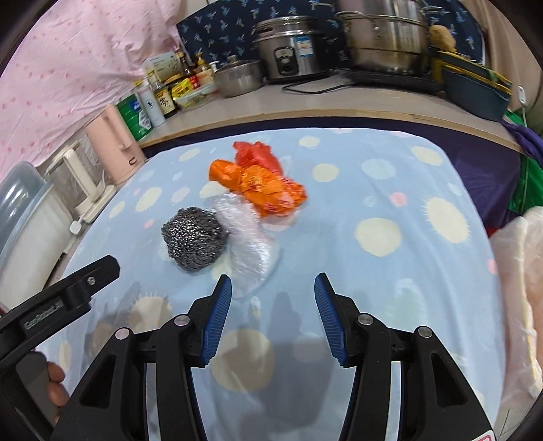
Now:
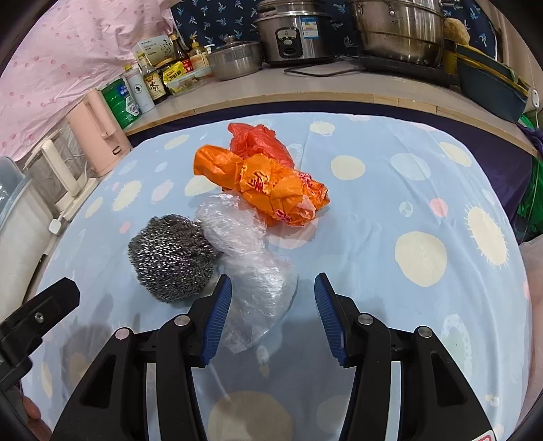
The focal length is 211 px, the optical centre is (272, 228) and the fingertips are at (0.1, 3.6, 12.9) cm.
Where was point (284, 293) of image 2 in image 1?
[271, 256]
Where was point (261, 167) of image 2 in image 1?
[256, 174]
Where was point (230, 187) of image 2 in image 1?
[235, 188]
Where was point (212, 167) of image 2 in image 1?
[222, 175]
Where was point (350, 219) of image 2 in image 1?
[323, 210]
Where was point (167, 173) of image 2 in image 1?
[183, 180]
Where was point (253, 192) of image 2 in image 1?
[250, 191]
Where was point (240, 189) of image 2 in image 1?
[241, 189]
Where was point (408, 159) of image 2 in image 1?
[377, 163]
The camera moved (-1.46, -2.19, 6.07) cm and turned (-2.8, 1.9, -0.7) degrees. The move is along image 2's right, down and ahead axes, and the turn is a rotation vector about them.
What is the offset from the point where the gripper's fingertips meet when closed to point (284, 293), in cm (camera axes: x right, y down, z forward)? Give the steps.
Same point in image 1: (271, 256)
Lens distortion: small
With the camera's turn undone = (271, 256) rotated by (2.8, -1.9, 0.7) degrees = (264, 246)
Disparity in y = 246 - 293 = -47 px
Pixels from centre = 246 - 228 = 18 px
Depth = (focal length × move down - pixels from centre × move ahead) / disparity = (211 × (-2.19) - 18 × 6.07) / (-47) = (-462.09 - 109.26) / (-47) = -571.35 / (-47) = 12.2 cm
Right of the camera ≈ 0.7 cm
Down from the camera ≈ 3.9 cm
Offset = (right, down, depth) - fingertips = (0.7, 3.9, 12.2) - (0.1, 3.6, 12.9) = (0.6, 0.3, -0.7) cm
Would closing now pinch that exact spot? yes
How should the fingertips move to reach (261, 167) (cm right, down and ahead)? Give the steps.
Same point in image 1: (256, 174)
Lens distortion: small
With the camera's turn undone = (256, 174) rotated by (2.8, -1.9, 0.7) degrees = (249, 162)
Disparity in x = 249 - 261 = -12 px
Pixels from centre = 249 - 272 = -23 px
Depth = (focal length × move right - pixels from centre × move ahead) / disparity = (211 × (-1.46) - (-23) × 6.07) / (-12) = (-308.06 - (-139.61)) / (-12) = -168.45 / (-12) = 14.0 cm
Right of the camera ≈ -0.8 cm
Down from the camera ≈ -4.2 cm
Offset = (right, down, depth) - fingertips = (-0.8, -4.2, 14.0) - (0.1, 3.6, 12.9) = (-0.9, -7.8, 1.1) cm
Would closing now pinch that exact spot? no
